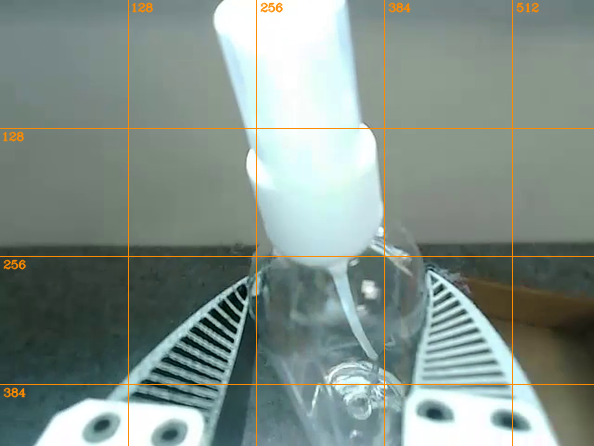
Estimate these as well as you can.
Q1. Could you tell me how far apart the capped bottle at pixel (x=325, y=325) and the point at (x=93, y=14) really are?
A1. 252 mm

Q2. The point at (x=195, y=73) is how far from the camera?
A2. 284 mm

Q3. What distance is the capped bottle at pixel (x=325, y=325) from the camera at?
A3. 100 mm

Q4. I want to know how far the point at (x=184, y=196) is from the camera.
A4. 366 mm

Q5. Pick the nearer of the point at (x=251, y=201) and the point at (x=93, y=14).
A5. the point at (x=93, y=14)

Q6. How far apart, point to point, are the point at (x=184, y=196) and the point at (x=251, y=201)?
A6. 58 mm

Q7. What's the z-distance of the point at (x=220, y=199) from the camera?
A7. 370 mm

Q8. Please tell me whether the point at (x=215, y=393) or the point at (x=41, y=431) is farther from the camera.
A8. the point at (x=41, y=431)

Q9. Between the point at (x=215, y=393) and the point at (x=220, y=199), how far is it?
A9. 292 mm

